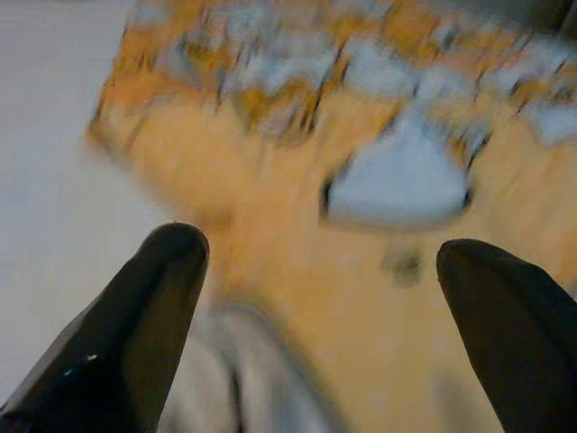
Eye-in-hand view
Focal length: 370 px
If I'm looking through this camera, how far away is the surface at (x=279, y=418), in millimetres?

181mm

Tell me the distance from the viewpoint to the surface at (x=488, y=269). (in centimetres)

8.1cm

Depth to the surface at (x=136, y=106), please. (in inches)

15.2in

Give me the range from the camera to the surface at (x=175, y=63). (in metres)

0.490m

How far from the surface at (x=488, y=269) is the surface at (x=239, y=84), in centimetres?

41.6cm

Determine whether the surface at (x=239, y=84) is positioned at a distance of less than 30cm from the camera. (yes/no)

no

